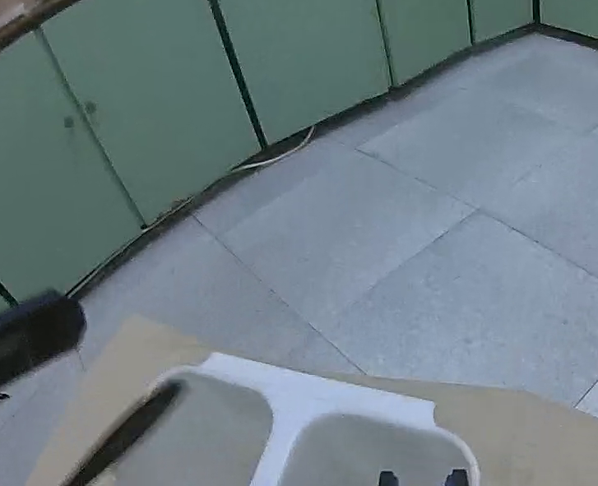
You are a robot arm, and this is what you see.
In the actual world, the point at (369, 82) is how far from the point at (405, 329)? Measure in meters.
Somewhere around 0.971 meters.

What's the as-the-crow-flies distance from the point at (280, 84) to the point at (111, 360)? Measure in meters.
About 1.213 meters, straight-line.

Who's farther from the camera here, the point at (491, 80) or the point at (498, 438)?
The point at (491, 80) sits farther back.

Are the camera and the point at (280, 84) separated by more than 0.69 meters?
yes

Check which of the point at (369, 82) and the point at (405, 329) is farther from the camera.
Farther: the point at (369, 82)

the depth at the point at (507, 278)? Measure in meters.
The camera is 0.997 meters from the point at (507, 278).

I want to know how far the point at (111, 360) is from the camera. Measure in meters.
Looks like 0.429 meters.

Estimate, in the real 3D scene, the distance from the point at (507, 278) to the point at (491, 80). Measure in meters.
Around 0.996 meters.

